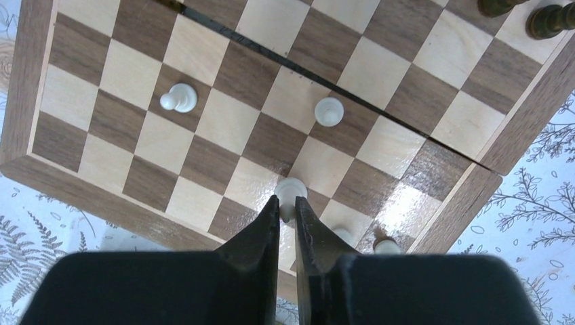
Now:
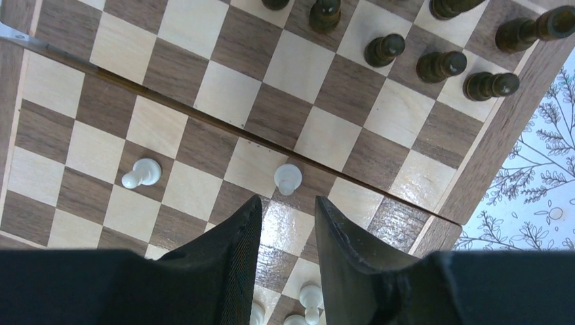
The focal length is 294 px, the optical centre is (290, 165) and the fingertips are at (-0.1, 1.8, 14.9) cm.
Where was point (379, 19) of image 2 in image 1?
out of view
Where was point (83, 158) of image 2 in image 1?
[117, 81]
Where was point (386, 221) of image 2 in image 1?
[425, 166]
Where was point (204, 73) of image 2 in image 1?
out of view
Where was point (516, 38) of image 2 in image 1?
out of view
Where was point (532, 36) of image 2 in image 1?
out of view
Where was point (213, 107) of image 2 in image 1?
[256, 32]
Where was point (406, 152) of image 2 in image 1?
[454, 92]
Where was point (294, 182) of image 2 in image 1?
[336, 117]
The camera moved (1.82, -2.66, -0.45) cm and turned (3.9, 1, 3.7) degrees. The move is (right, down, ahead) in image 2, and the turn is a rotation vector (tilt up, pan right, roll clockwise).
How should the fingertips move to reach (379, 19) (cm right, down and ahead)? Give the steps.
Same point in image 1: out of view, so can't triangulate
Depth ≈ 15.3 cm
Right of the camera = (x - centre x) * depth / focal length = (379 - 290) * 15.3 / 294 = 4.6 cm
Down from the camera = (y - centre y) * depth / focal length = (19 - 165) * 15.3 / 294 = -7.6 cm
Offset = (right, down, depth) - fingertips = (4.6, -7.6, 15.3) - (-0.1, 1.8, 14.9) = (4.7, -9.4, 0.4) cm
Is that point where the fingertips would close? no
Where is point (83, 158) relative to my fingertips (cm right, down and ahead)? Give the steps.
Same point in image 1: (117, 81)
Lens distortion: small
Without the rotation = (117, 81) rotated by (-3.9, -1, -3.7) degrees = (108, 113)
Parallax in y = 113 - 158 = -45 px
Pixels from centre = 113 - 165 = -52 px
Depth = (focal length * move down - pixels from centre * move ahead) / parallax = (294 * (-2.66) - (-52) * (-0.45)) / (-45) = (-782.04 - 23.4) / (-45) = -805.44 / (-45) = 17.9 cm
Right of the camera ≈ -12.8 cm
Down from the camera ≈ -0.4 cm
Offset = (right, down, depth) - fingertips = (-12.8, -0.4, 17.9) - (-0.1, 1.8, 14.9) = (-12.7, -2.2, 3.0) cm
Is that point where the fingertips would close? no
